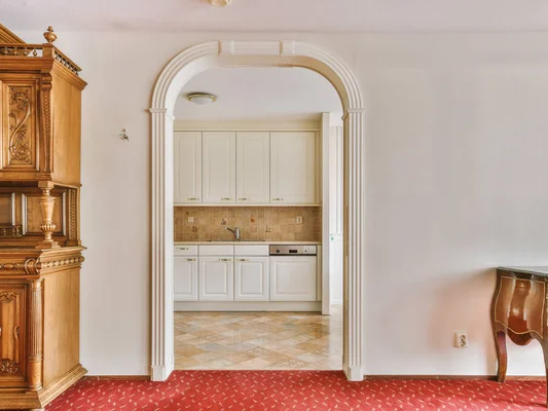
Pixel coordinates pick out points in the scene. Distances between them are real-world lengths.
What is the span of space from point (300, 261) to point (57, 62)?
12.4 ft

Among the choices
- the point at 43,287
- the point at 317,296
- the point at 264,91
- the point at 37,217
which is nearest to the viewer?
the point at 43,287

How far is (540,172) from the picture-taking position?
292 cm

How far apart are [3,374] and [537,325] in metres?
3.44

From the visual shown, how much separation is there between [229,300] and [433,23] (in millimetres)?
4058

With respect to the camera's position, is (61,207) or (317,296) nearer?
(61,207)

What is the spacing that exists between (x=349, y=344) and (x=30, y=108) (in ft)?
9.08

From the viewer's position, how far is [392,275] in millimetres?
2909

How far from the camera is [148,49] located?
2912 mm

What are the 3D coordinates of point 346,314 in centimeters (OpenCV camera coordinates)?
(56, 83, 291)

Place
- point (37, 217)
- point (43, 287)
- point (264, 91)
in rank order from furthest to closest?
1. point (264, 91)
2. point (37, 217)
3. point (43, 287)

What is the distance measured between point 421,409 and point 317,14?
2.73 m

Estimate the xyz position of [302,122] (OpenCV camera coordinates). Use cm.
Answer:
(42, -122, 560)

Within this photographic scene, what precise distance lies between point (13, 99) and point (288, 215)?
4.03 metres

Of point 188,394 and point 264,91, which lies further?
point 264,91

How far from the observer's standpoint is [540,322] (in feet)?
8.17

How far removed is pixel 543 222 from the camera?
9.56ft

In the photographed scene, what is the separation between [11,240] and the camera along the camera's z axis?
278cm

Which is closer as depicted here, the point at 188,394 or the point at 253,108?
the point at 188,394

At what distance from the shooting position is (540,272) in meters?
2.49

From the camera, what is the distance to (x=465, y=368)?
288 centimetres

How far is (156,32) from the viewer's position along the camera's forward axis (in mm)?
2900

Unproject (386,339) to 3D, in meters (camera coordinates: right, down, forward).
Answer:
(0.85, 1.02, 2.89)
